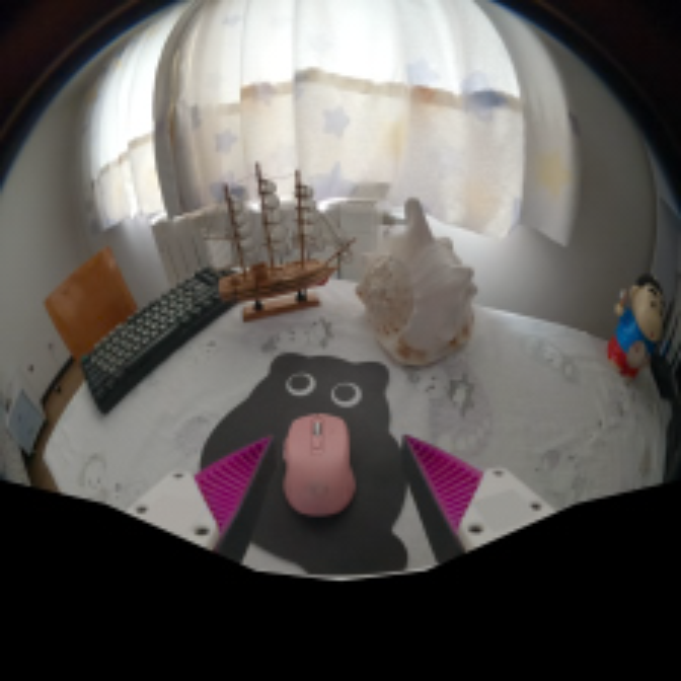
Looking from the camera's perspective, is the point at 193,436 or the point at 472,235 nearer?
the point at 193,436

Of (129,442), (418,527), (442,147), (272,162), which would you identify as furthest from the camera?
(272,162)

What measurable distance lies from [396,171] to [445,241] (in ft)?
1.04

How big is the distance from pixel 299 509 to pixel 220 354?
25.4cm

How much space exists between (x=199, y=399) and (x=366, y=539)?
256mm

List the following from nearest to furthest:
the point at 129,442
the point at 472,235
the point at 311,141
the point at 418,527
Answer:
the point at 418,527 < the point at 129,442 < the point at 311,141 < the point at 472,235

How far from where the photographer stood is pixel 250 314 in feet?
1.37

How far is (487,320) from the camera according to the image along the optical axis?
42.0 cm

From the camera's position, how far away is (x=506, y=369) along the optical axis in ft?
1.10

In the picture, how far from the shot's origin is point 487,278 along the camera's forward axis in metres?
0.66

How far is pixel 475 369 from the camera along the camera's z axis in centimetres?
33.9

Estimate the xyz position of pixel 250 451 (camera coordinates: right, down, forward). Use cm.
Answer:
(-4.9, 6.1, 13.0)

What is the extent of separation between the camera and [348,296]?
0.47 meters

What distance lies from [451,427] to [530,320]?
1.024 ft

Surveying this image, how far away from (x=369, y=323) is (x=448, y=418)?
19.0 centimetres

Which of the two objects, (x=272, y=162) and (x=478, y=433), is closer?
(x=478, y=433)

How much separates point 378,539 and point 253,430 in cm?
17.7

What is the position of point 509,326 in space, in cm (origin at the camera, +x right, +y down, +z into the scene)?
(30.1, -2.2, 40.6)

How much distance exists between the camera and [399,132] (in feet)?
1.51

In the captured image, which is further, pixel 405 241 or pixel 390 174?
pixel 390 174

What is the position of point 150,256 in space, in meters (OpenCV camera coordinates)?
(-0.967, -0.419, 1.041)

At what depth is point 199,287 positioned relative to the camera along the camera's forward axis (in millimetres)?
438

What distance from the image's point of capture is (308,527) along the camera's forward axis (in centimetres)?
19.7
